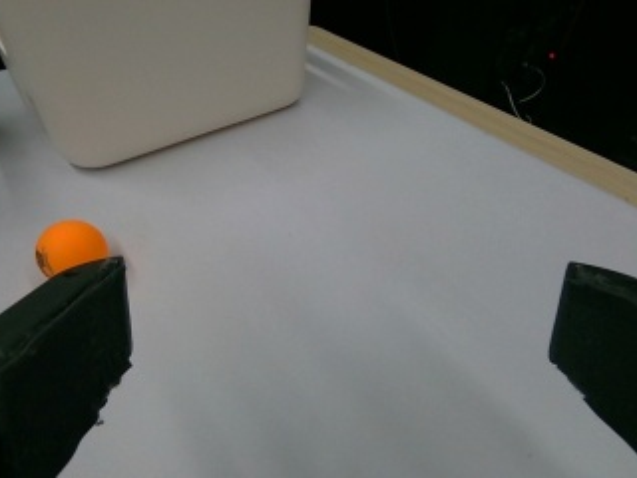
Query: If I drew a straight line from the surface at (313, 174) to the surface at (524, 307), how long would it be?
Result: Roughly 18.5 centimetres.
Query: Range to the surface at (80, 243)?
Result: The surface at (80, 243) sits about 24.6 centimetres away.
Query: Measure the surface at (142, 190) to the surface at (365, 172), straight line.
Result: They're about 18.2 centimetres apart.
Query: Identify the one closer to the camera: the surface at (524, 307) or the surface at (313, 174).
Result: The nearer one is the surface at (524, 307).
Query: Depth estimate for the surface at (365, 172), please.
Result: That's 36.6 centimetres.
Query: Estimate how far from the lens the surface at (142, 190) is.
Result: The camera is 33.5 centimetres from the surface at (142, 190).
Query: Estimate how far from the lens the surface at (297, 455) is.
Result: It's roughly 19.9 centimetres from the lens.
